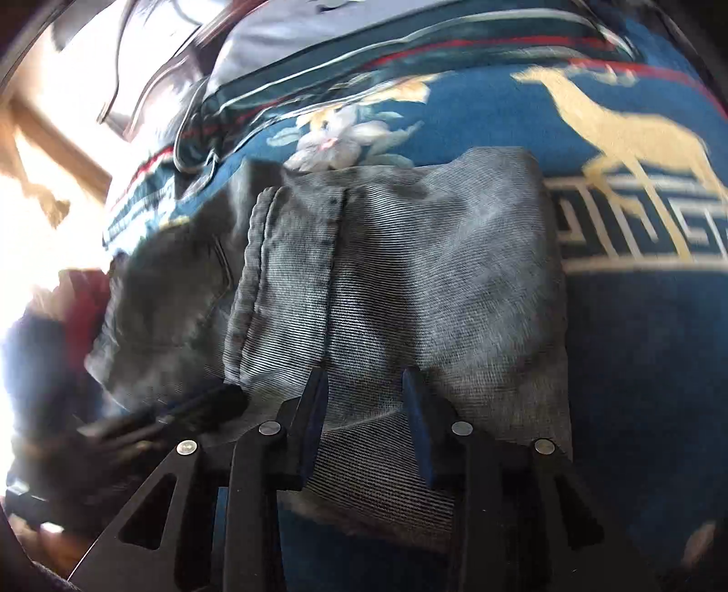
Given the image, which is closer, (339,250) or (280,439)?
(280,439)

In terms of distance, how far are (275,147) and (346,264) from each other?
0.839 ft

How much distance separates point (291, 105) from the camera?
0.301m

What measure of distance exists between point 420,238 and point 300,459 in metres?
0.104

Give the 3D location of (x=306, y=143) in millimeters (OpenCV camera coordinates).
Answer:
(-59, -174, 265)

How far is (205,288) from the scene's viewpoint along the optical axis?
19.5cm

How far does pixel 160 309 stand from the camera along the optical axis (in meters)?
0.192

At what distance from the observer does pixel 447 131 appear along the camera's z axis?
17.4 centimetres

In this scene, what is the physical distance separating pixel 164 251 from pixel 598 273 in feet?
1.016

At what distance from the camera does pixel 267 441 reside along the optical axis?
0.229ft

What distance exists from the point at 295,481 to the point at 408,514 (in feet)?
0.153

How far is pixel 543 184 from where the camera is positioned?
0.321 feet

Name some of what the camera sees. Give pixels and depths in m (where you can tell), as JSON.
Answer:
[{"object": "blue blanket", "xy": [637, 364]}, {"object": "folded leg fabric", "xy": [409, 273], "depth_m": 0.126}]

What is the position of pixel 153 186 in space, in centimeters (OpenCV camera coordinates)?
(-43.5, -24.4, 42.6)

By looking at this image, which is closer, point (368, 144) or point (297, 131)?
point (368, 144)

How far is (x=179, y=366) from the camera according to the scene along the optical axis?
0.166m

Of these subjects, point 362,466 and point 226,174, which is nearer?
point 362,466

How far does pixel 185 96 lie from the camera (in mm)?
388
